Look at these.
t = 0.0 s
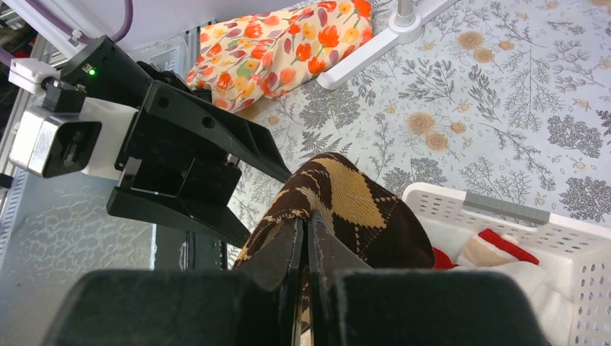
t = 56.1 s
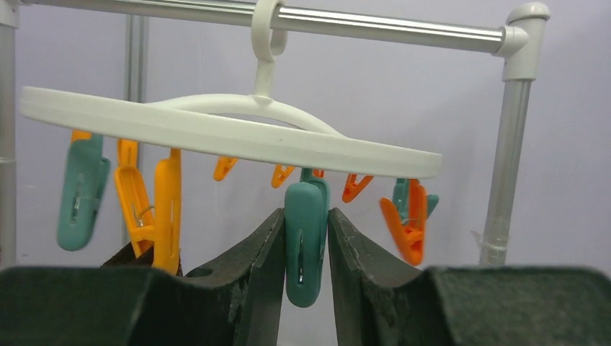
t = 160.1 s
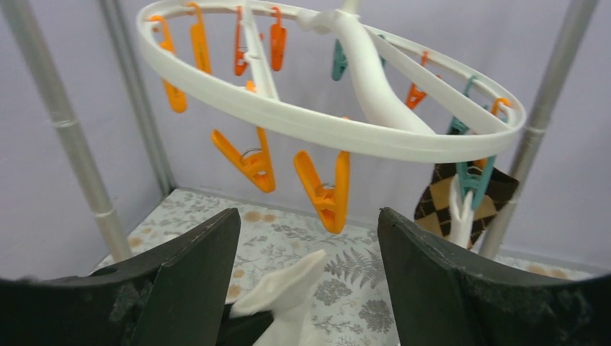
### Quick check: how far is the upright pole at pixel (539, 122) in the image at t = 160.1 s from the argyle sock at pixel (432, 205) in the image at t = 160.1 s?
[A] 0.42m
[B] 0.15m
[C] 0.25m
B

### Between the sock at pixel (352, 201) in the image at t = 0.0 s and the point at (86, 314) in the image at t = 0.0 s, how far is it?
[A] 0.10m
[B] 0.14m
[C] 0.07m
B

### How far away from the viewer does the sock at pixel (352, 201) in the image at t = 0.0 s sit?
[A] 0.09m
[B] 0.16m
B

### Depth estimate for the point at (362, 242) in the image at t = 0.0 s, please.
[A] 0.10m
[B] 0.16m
B

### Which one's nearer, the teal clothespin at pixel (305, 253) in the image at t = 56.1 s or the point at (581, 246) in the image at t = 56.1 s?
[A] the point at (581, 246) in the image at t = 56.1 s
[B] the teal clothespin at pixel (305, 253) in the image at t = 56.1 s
B

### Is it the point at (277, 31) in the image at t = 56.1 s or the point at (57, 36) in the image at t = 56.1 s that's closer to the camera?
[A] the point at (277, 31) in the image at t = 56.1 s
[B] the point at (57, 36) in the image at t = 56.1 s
A

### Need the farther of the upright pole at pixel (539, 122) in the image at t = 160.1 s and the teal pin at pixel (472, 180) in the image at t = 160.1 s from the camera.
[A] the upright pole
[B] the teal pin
A

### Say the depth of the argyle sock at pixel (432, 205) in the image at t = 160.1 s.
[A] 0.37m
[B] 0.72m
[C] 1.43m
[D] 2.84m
A

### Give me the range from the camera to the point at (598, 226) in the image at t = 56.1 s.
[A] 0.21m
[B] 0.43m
B

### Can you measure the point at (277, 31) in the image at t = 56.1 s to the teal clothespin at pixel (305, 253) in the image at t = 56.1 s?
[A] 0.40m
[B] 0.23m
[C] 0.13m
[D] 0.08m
B

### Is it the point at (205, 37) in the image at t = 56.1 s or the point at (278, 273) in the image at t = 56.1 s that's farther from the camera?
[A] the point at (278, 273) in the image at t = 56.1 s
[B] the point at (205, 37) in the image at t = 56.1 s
B

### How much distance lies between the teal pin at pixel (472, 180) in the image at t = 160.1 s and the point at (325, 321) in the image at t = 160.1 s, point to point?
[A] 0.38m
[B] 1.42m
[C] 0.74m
A

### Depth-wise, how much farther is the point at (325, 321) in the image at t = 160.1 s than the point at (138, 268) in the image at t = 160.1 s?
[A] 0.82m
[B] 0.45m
B

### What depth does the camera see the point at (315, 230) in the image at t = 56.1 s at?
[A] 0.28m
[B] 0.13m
B

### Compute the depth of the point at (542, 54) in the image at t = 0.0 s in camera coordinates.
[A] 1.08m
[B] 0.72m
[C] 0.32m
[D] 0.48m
D

